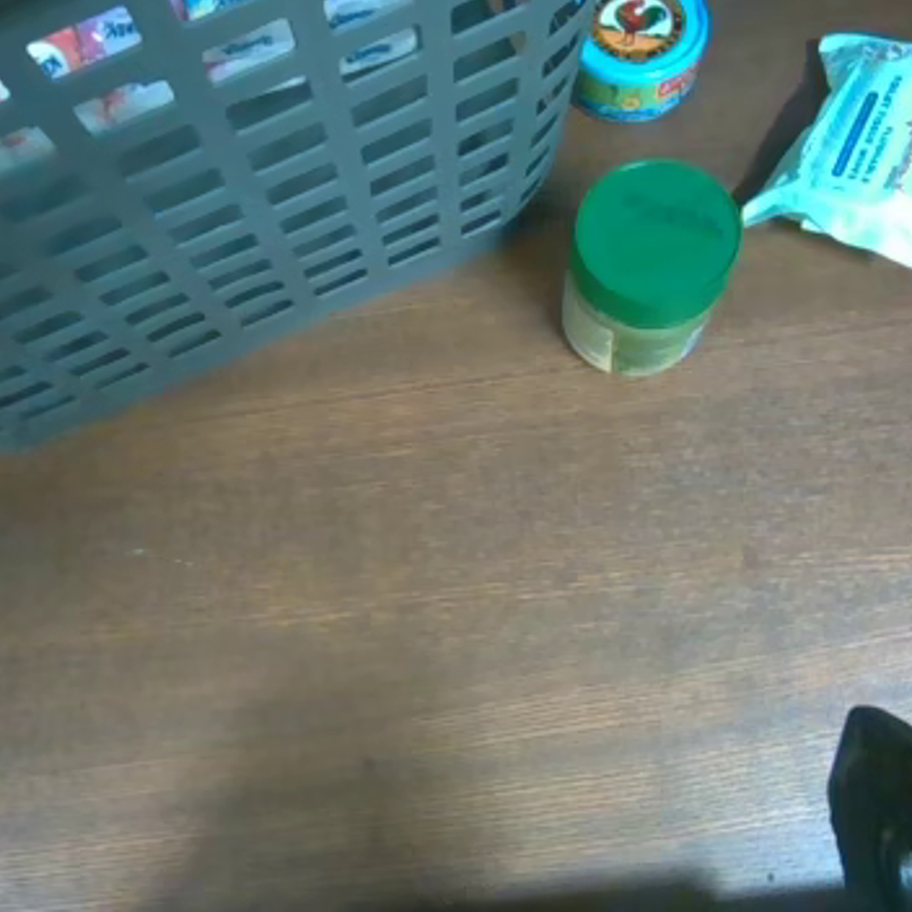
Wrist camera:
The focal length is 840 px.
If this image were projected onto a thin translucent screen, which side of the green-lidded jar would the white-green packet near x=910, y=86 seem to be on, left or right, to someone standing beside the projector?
Right.
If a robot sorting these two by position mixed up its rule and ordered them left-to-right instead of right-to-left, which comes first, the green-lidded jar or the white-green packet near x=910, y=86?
The green-lidded jar.
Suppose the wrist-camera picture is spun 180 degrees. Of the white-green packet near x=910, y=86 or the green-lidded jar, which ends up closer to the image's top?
The green-lidded jar.
